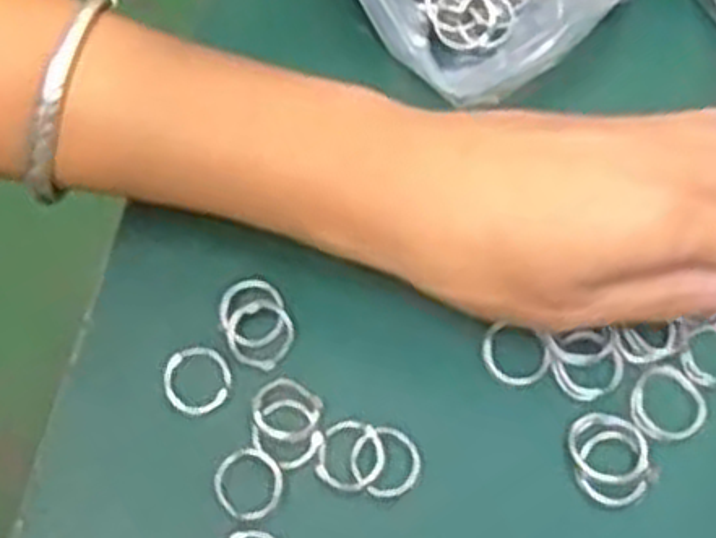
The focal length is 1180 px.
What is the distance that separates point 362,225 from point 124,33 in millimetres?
85

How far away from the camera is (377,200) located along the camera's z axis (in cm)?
32.0

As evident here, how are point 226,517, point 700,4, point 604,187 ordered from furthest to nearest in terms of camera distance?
point 700,4 > point 226,517 > point 604,187

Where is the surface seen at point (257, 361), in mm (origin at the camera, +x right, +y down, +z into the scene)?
(-32, 29, 371)

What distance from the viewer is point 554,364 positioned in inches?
14.79

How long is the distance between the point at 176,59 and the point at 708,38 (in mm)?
197

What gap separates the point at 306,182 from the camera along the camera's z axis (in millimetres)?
319

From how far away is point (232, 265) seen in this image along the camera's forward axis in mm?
375

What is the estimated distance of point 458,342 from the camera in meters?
0.378

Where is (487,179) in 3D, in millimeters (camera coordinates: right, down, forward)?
(35, -24, 321)

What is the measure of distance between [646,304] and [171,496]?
0.493ft

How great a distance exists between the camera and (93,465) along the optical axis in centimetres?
36.0

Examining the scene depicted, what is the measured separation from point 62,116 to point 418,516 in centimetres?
15.8

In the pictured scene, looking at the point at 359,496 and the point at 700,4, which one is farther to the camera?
the point at 700,4

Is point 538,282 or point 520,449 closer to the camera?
point 538,282

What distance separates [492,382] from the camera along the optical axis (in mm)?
375

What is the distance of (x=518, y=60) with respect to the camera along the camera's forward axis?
0.368 meters

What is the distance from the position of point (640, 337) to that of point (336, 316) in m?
0.095

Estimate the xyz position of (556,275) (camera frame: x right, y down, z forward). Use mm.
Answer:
(53, 1, 322)

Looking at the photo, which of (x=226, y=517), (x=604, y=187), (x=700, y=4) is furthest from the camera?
(x=700, y=4)

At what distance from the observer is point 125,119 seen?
311 millimetres

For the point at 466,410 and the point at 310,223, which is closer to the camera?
the point at 310,223

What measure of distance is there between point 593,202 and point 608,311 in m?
0.036
